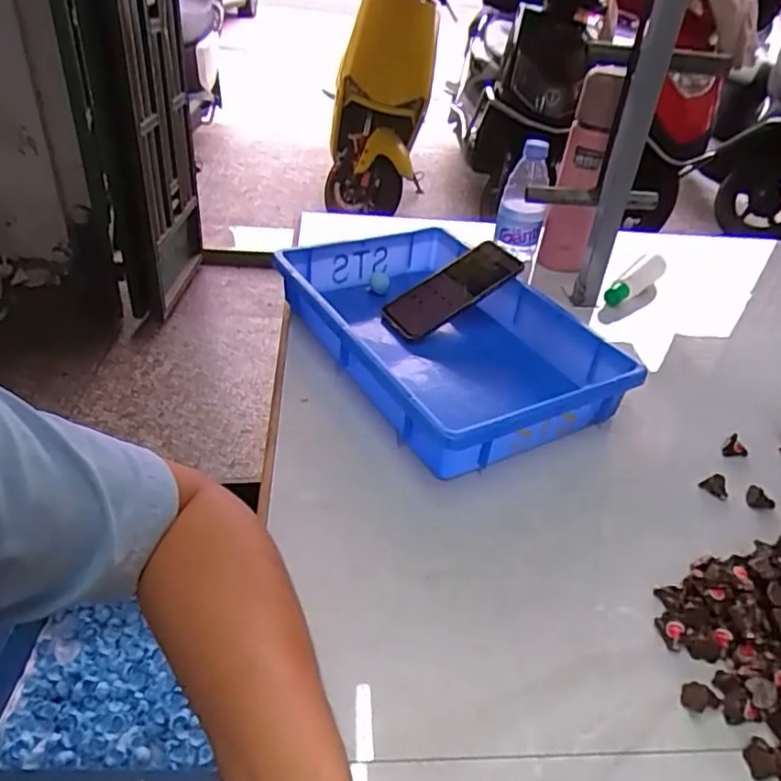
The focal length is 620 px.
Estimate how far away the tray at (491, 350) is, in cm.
69.0
